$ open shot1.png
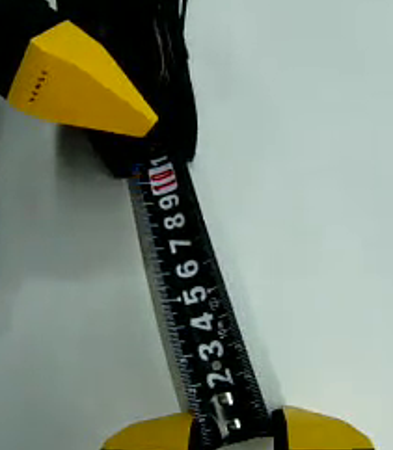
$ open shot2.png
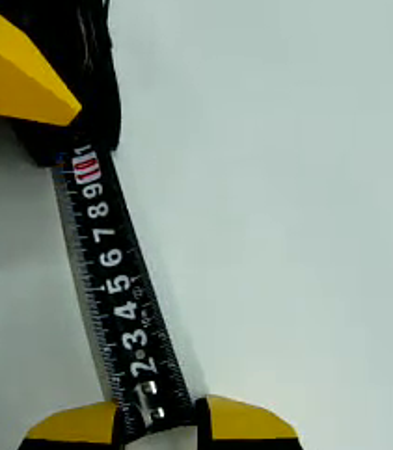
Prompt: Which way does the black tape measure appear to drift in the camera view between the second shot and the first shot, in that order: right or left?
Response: right

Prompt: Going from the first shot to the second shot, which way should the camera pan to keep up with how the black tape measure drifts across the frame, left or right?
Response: left

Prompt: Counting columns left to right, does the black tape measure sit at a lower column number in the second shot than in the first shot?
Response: yes

